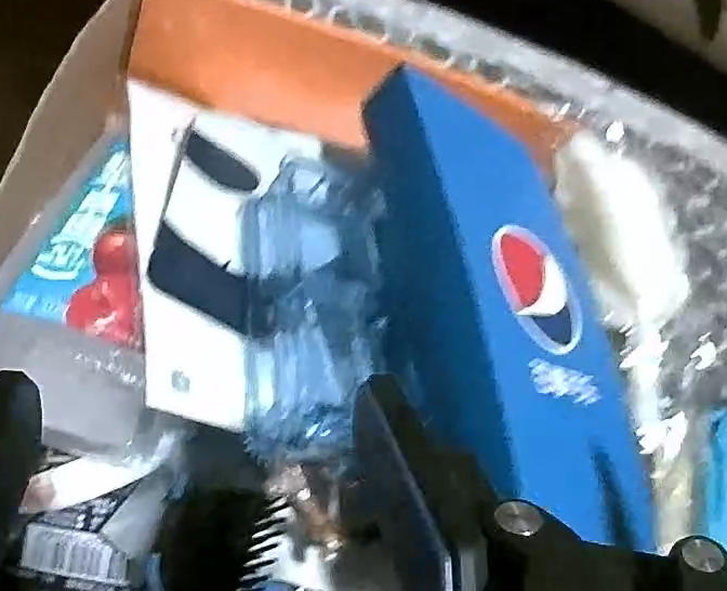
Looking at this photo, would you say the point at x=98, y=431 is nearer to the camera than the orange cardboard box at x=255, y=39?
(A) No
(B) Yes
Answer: (B)
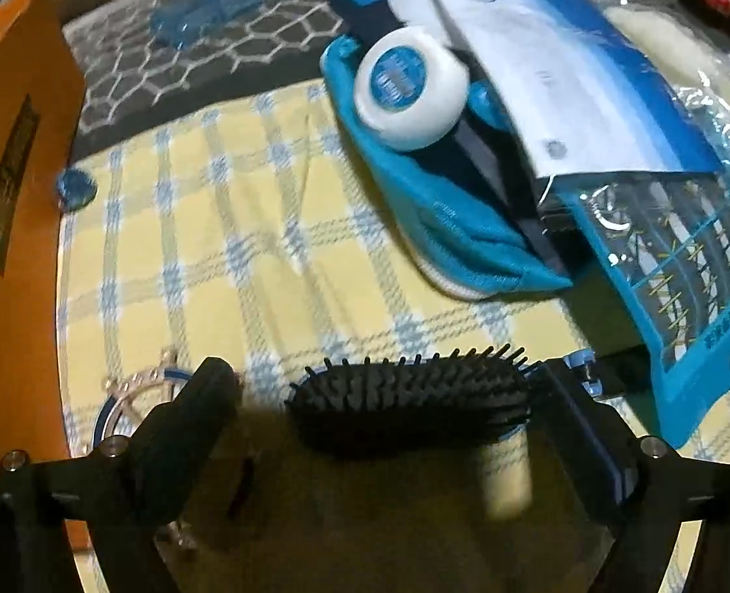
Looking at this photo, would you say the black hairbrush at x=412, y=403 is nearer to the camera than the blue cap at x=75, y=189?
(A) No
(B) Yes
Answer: (B)
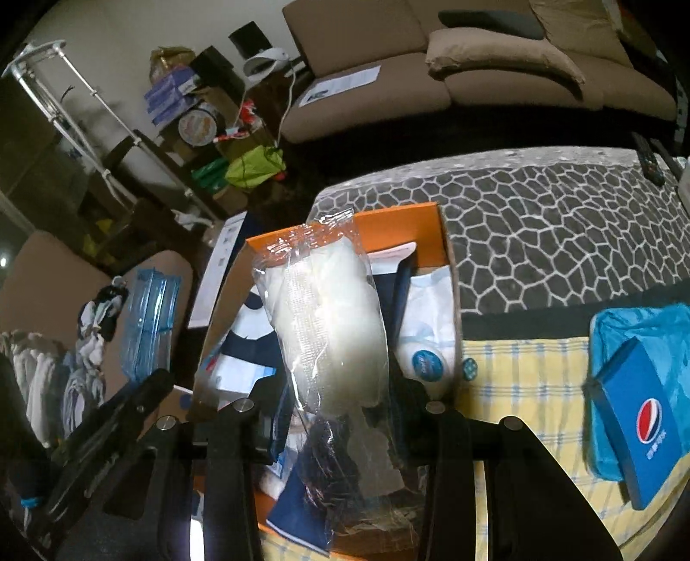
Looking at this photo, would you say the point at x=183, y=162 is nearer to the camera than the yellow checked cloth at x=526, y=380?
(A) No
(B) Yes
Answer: (A)
